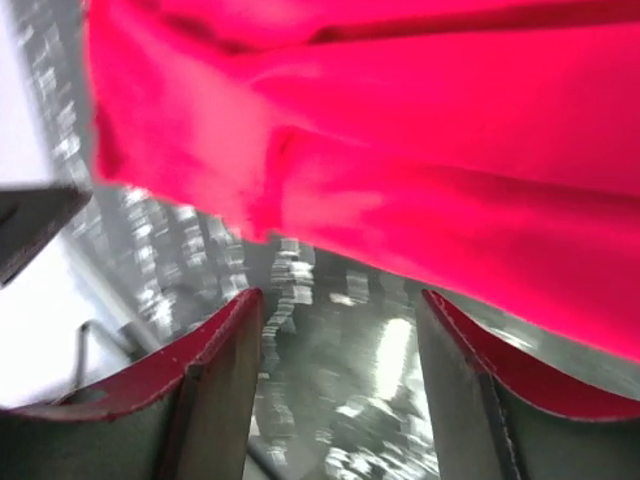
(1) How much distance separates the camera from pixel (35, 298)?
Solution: 0.715 metres
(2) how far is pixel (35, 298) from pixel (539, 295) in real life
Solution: 0.727 metres
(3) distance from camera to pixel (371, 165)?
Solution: 0.185 metres
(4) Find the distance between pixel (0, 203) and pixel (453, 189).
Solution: 0.255 metres
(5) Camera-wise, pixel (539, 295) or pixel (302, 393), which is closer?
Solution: Pixel (539, 295)
